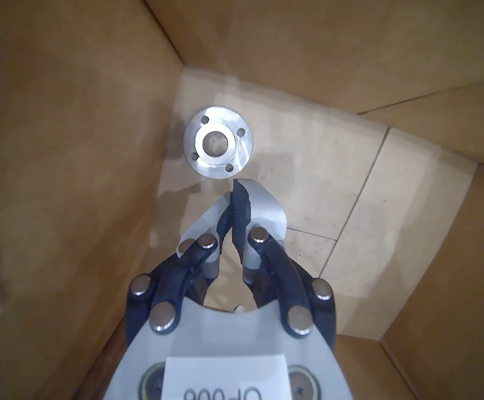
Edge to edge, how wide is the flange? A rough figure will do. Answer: roughly 2 inches
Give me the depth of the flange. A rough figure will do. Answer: roughly 6 inches
